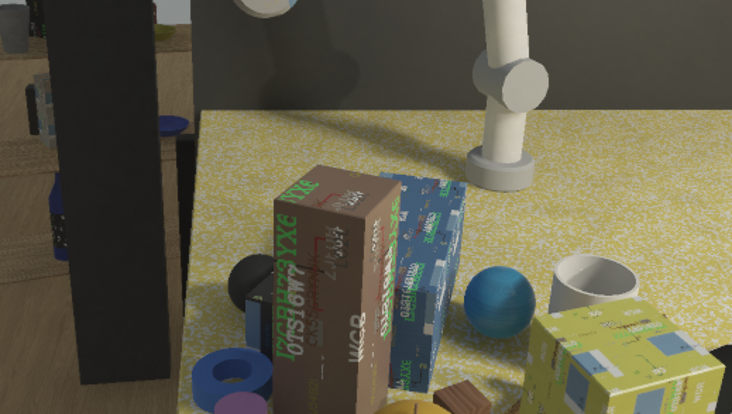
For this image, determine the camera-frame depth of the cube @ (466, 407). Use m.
About 0.652 meters from the camera.
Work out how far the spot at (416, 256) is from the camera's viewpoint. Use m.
It's 0.727 meters away.
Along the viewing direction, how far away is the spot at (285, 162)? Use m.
1.151 meters or so.
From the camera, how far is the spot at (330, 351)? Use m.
About 0.616 meters from the camera.
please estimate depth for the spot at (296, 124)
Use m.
Looks like 1.285 meters.
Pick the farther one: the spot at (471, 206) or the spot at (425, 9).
The spot at (425, 9) is further away.
